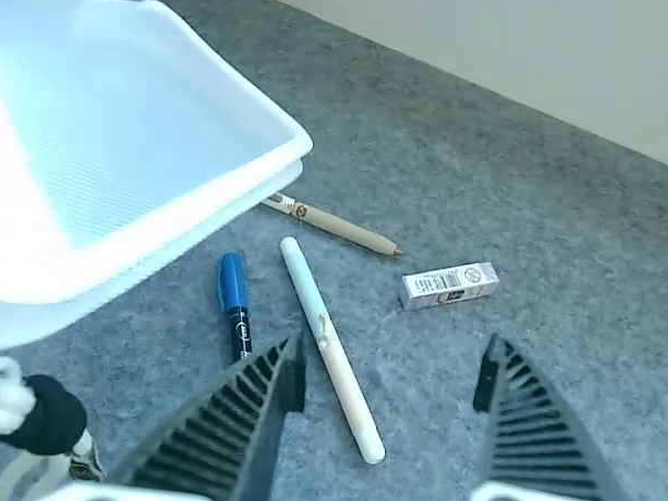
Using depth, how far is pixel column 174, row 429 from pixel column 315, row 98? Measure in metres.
It comes to 0.371 m.
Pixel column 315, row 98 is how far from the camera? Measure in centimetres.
Approximately 42.3 cm.
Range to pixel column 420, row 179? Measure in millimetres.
Roughly 373 mm.
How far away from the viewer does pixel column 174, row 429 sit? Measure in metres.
About 0.089 m from the camera.
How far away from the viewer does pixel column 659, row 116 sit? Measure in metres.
Roughly 0.400 m from the viewpoint.
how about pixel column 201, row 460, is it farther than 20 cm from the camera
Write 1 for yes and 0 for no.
0
